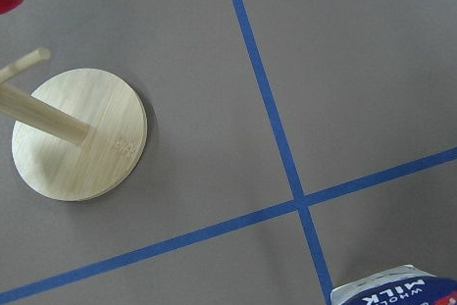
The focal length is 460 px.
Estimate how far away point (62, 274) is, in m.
0.42
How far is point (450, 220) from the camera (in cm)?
40.5
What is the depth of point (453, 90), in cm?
43.4
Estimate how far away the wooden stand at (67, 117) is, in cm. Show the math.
Physical size ≈ 12.7 cm
Endpoints: (11, 149), (127, 85)
Size in pixels = √((127 - 11)² + (149 - 85)²) = 132 px
Distance from the camera = focal length × physical size / size in pixels = 460 × 12.7 / 132 = 44.3 cm
